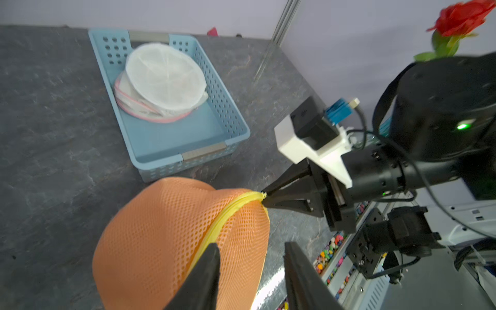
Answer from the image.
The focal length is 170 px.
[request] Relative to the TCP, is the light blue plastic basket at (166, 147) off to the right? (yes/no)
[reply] No.
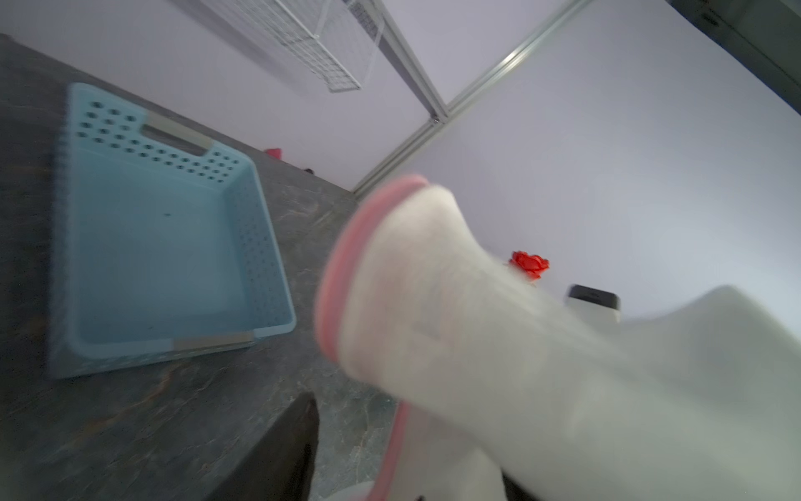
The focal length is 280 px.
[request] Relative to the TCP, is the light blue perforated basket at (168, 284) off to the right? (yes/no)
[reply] No.
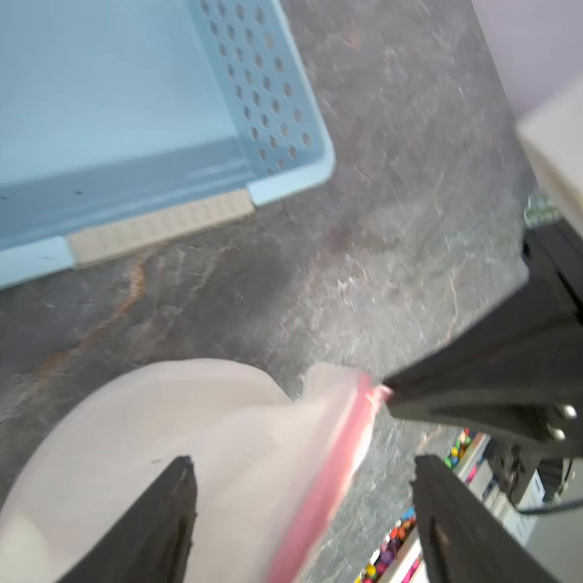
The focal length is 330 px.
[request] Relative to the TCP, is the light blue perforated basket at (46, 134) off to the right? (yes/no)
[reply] No.
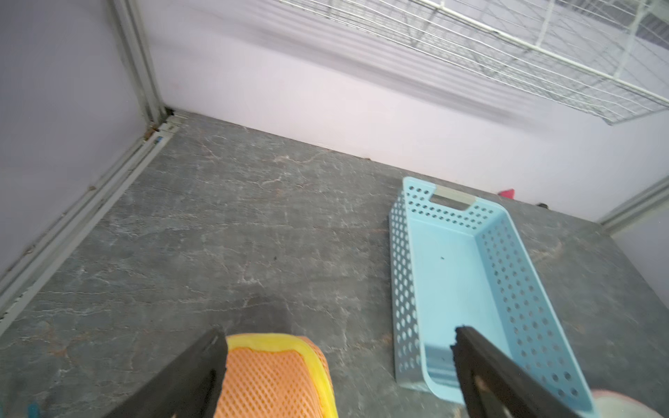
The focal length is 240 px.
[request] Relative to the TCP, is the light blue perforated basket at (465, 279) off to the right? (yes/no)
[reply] Yes.
